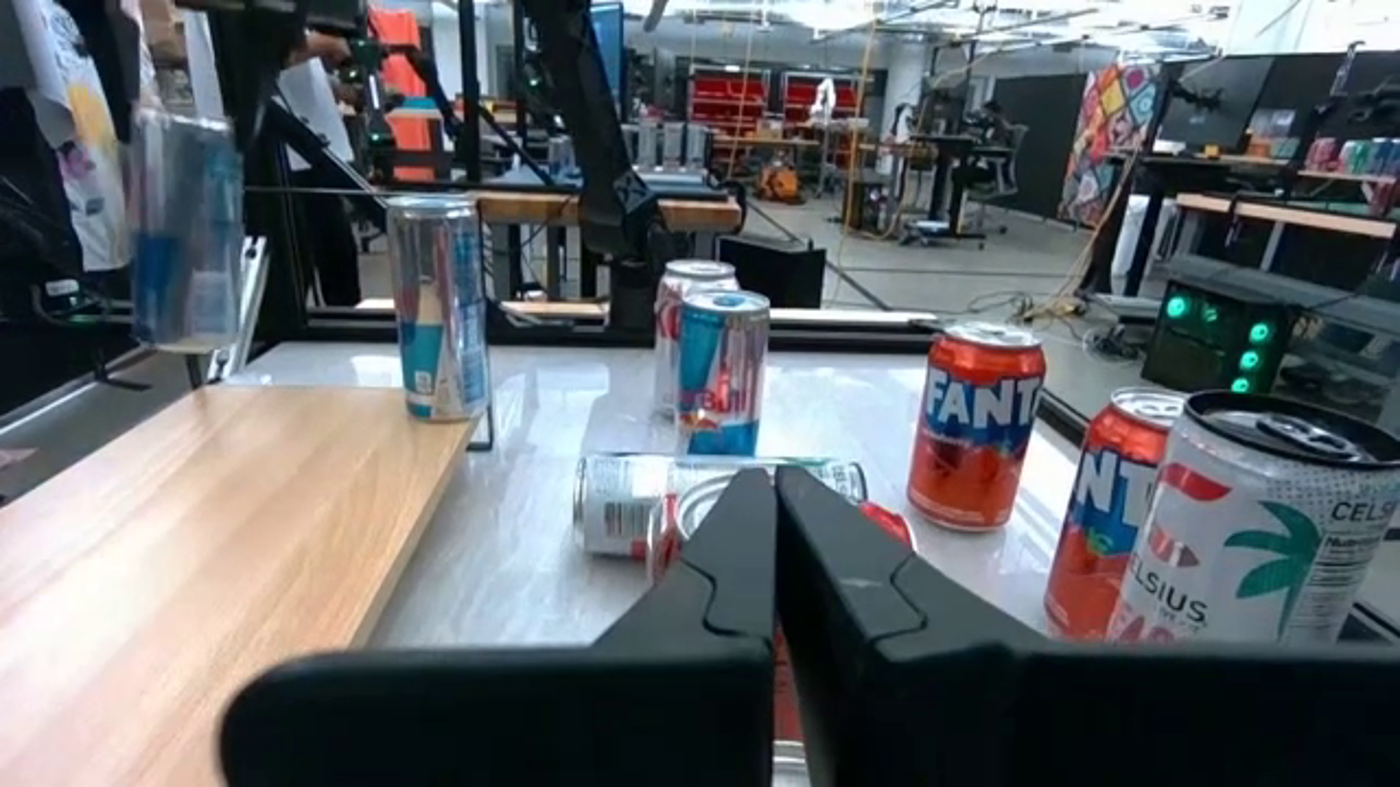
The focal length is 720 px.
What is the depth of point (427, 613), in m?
0.341
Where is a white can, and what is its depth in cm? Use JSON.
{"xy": [1276, 501], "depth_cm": 19.8}
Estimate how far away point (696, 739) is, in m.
0.037
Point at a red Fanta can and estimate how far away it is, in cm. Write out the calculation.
Position in the image: (985, 383)
Edges: (956, 528), (994, 324)
Size in pixels = √((994 − 956)² + (528 − 324)²) = 208 px
Real size ≈ 12.7 cm
Depth = focal length × real size ÷ size in pixels = 720 × 12.7 ÷ 208 = 44.0 cm
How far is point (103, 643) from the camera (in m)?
0.242
